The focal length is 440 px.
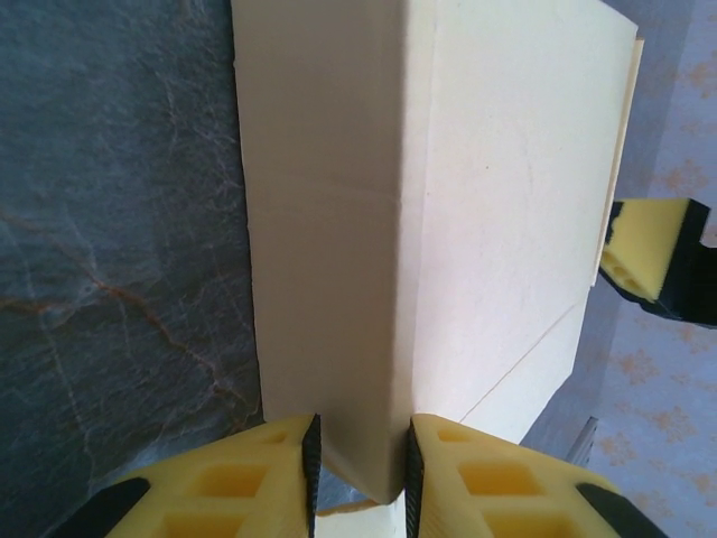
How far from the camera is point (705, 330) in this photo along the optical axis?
602 millimetres

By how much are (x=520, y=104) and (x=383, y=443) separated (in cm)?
8.1

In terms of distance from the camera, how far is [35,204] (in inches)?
2.58

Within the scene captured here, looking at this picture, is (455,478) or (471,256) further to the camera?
(471,256)

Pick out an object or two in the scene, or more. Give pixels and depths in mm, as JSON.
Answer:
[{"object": "box", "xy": [471, 201], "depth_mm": 94}]

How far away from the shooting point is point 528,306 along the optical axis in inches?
5.44

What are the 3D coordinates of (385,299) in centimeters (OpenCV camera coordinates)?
(0.5, 0.5, 7.4)

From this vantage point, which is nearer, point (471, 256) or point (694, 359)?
point (471, 256)

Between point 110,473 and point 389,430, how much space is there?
0.05 meters

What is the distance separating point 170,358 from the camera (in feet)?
0.29

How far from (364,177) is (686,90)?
0.74m

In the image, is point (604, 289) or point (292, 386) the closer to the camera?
point (292, 386)

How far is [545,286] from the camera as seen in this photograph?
5.76 inches

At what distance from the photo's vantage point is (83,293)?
73 mm

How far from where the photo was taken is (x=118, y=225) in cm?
7.5

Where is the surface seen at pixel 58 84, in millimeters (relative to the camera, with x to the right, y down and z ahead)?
(-44, -27, 65)

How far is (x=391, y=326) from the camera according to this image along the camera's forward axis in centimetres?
7.5

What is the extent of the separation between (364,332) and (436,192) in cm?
2.9
